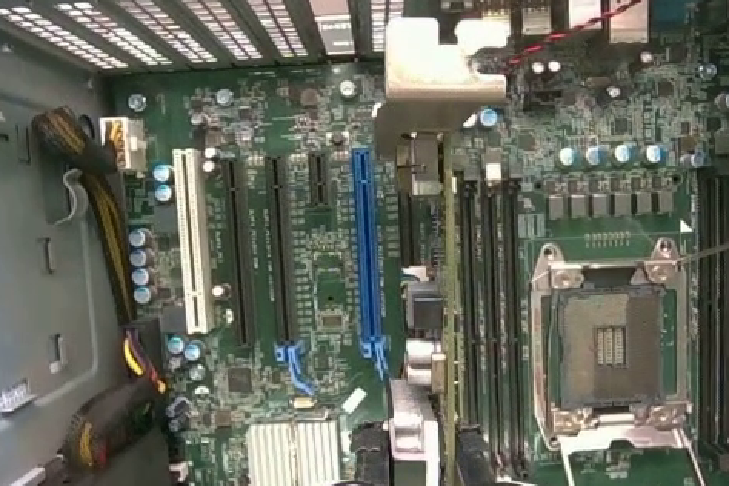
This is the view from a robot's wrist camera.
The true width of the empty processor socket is 3 in.
